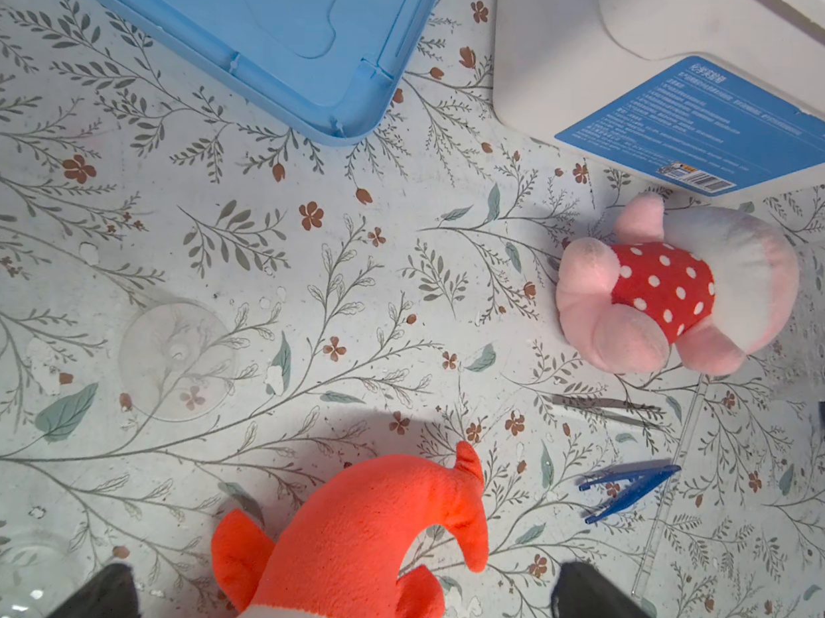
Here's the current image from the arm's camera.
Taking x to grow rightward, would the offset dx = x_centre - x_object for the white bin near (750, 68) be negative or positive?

negative

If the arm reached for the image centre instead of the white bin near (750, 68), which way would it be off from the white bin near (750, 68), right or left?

left

